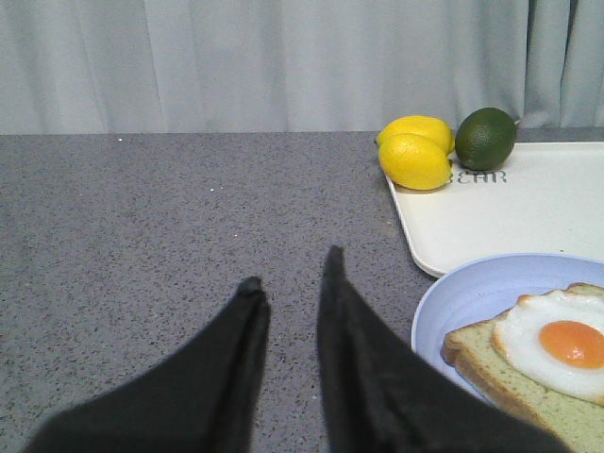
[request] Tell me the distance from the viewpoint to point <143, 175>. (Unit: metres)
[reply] The camera is 0.581 metres from point <143, 175>.
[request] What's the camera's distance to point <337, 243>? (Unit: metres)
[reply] Depth: 0.441 metres.
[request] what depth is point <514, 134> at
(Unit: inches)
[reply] Around 21.4 inches.
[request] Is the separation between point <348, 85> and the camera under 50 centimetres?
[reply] nope
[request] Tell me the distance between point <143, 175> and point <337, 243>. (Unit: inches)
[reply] Best guess: 11.1 inches.
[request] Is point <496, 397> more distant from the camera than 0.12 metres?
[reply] yep
